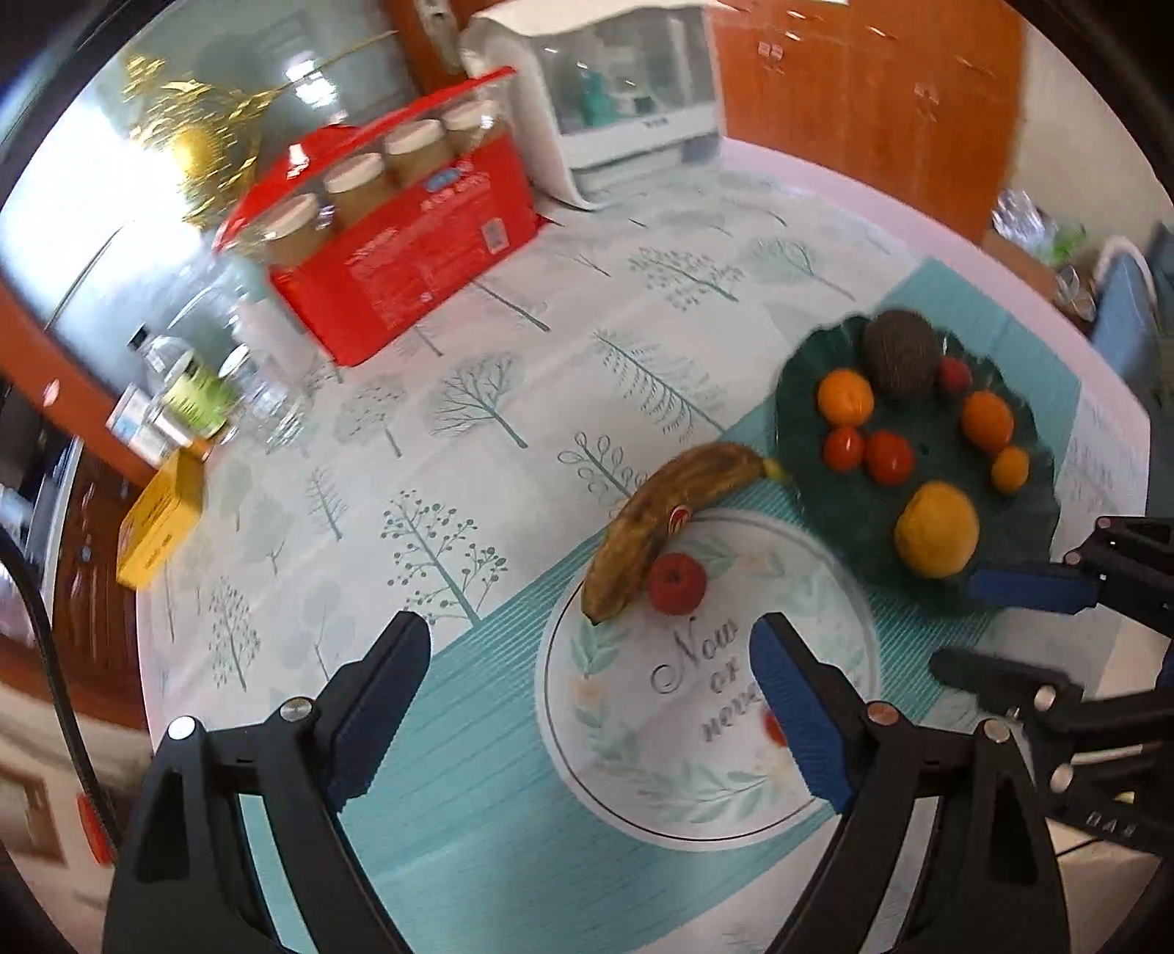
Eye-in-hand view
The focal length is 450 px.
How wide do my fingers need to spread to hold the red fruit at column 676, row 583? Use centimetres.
3.3 centimetres
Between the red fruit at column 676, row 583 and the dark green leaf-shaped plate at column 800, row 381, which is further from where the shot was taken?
the dark green leaf-shaped plate
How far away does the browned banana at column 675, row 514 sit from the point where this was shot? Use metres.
0.252 metres
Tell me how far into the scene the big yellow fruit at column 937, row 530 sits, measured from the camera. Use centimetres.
19.1 centimetres
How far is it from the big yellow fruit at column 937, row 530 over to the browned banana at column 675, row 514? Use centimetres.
15.4 centimetres
